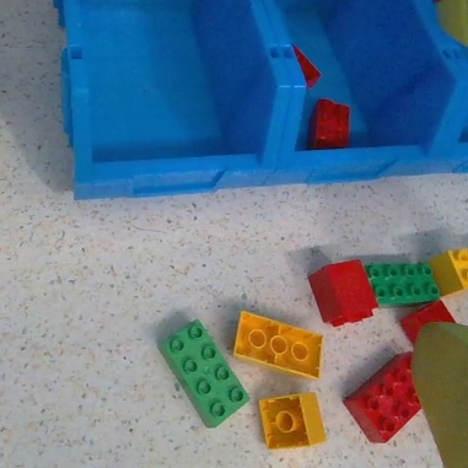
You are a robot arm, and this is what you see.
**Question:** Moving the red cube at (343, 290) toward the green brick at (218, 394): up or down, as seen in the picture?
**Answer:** Down

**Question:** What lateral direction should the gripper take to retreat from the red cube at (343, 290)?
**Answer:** Left

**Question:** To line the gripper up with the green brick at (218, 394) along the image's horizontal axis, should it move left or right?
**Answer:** Right

